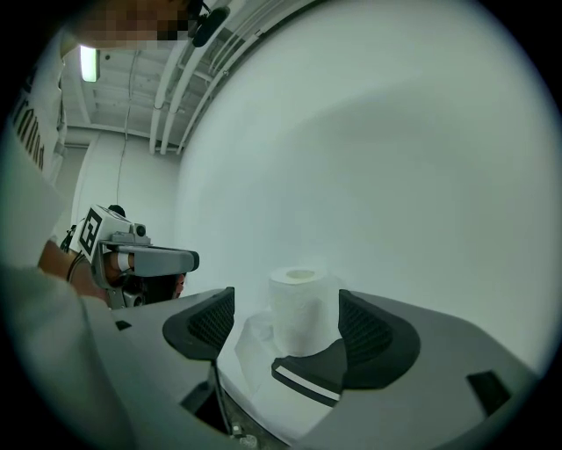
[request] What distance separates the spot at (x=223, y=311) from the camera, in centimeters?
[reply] 7.1
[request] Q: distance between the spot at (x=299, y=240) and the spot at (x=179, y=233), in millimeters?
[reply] 1398
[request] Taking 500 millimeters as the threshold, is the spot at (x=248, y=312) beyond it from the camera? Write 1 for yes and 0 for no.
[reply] 0
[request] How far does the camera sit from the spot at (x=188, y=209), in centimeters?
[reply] 88.4
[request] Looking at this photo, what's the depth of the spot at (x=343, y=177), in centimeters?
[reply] 19.8
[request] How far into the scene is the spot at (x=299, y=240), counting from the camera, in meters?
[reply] 0.246
